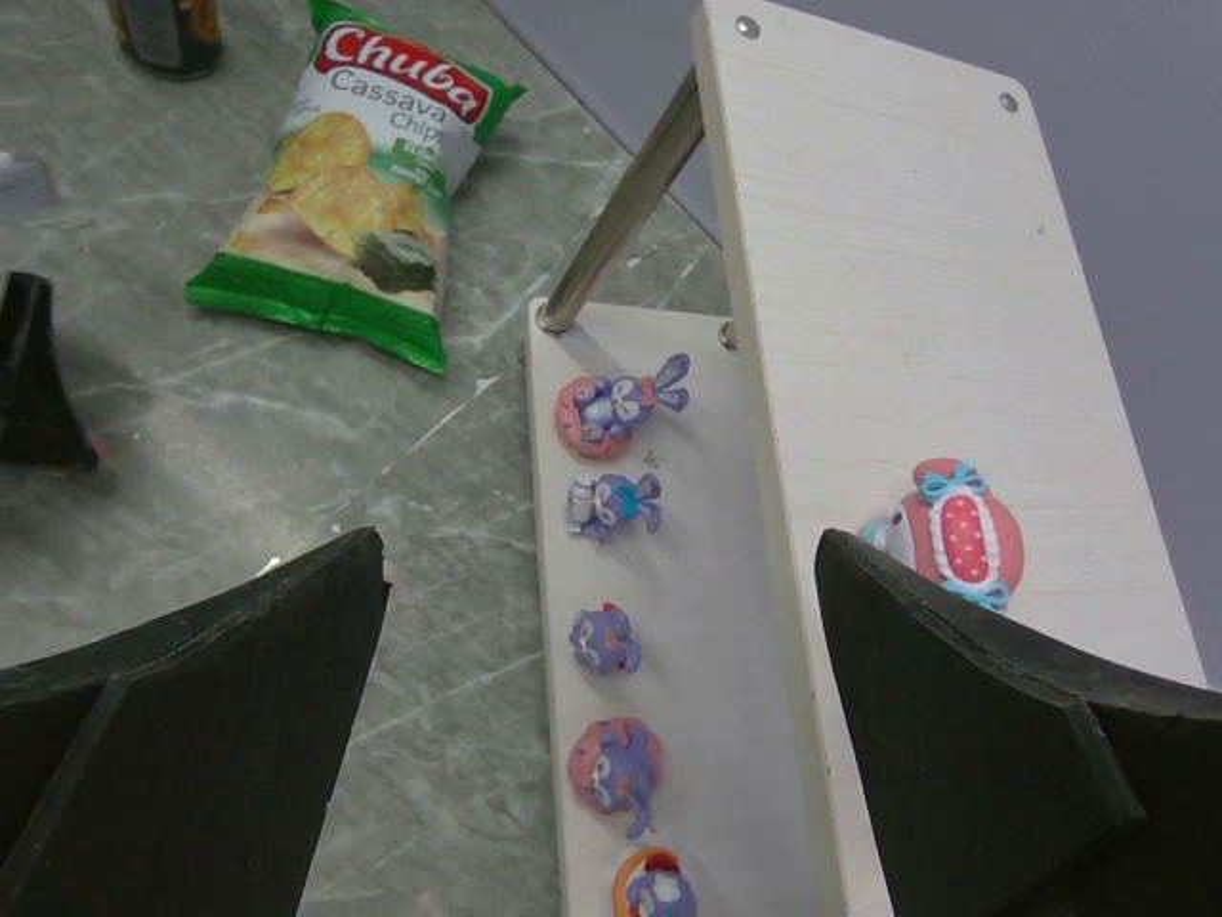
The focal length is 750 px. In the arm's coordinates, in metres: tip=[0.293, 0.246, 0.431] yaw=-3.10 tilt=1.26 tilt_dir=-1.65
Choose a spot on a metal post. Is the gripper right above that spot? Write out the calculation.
Metal post: at (676, 134)
Going straight down, the gripper lands at: (401, 684)
Gap right in the picture: about 0.080 m
Gap up in the picture: about 0.250 m
Picture right, in the arm's axes = (cos(yaw), sin(yaw)) = (cos(-3.10), sin(-3.10)) = (-0.999, -0.042)
Picture up, in the arm's axes = (-sin(yaw), cos(yaw)) = (0.042, -0.999)
Move = gap right * picture right + gap up * picture up = 0.080 * (-0.999, -0.042) + 0.250 * (0.042, -0.999) = (-0.069, -0.253) m
Goal = tip + move = (0.293, 0.246) + (-0.069, -0.253) = (0.224, -0.007) m
Distance to move = sqrt((-0.069)^2 + (-0.253)^2) = 0.262 m
Lined up (within 0.02 m)? 0.262 >= 0.02, so no
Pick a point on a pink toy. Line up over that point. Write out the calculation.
Pink toy: at (951, 530)
Going straight down, the gripper lands at: (401, 684)
Gap right in the picture: about 0.117 m
Gap up in the picture: about 0.022 m
Picture right, in the arm's axes = (cos(yaw), sin(yaw)) = (cos(-3.10), sin(-3.10)) = (-0.999, -0.042)
Picture up, in the arm's axes = (-sin(yaw), cos(yaw)) = (0.042, -0.999)
Move = gap right * picture right + gap up * picture up = 0.117 * (-0.999, -0.042) + 0.022 * (0.042, -0.999) = (-0.116, -0.027) m
Goal = tip + move = (0.293, 0.246) + (-0.116, -0.027) = (0.177, 0.219) m
Distance to move = sqrt((-0.116)^2 + (-0.027)^2) = 0.119 m
Lined up before moving (within 0.02 m)? 0.119 >= 0.02, so no
